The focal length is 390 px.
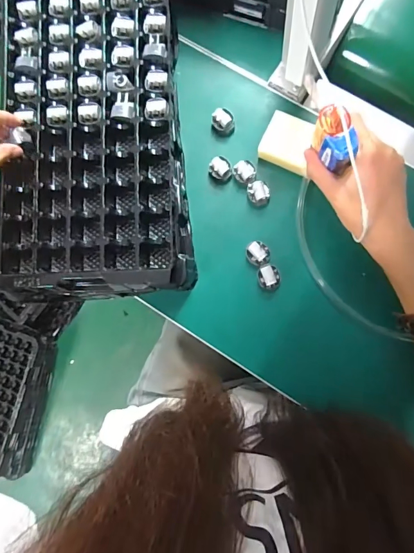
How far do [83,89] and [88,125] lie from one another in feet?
0.133

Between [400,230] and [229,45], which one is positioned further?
[229,45]

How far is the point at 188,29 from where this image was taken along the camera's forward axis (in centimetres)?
47.7

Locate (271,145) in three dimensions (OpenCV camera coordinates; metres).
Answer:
(0.073, -0.149, 0.430)

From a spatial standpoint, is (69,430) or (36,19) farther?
(69,430)

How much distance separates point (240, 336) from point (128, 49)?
0.347 m

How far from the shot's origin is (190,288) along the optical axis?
1.477 feet

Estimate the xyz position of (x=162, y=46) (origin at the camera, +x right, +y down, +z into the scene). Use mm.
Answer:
(-48, -255, 426)

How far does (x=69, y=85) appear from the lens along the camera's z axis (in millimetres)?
433

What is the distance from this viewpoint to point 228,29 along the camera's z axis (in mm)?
474

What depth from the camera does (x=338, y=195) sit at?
1.227 feet

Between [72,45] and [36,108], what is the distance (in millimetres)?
82

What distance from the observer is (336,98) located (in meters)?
0.463

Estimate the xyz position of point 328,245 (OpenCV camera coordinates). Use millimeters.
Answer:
(141, -36, 439)

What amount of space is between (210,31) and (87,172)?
235 millimetres

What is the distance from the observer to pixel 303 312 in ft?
1.422

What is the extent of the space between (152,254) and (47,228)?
0.128 metres

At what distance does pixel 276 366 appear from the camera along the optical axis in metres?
0.437

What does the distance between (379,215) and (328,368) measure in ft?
0.573

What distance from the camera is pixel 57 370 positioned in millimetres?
1220

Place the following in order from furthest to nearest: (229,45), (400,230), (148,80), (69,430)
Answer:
1. (69,430)
2. (229,45)
3. (148,80)
4. (400,230)

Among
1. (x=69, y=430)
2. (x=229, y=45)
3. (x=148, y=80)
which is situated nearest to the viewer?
(x=148, y=80)

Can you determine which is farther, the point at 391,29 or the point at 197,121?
the point at 391,29
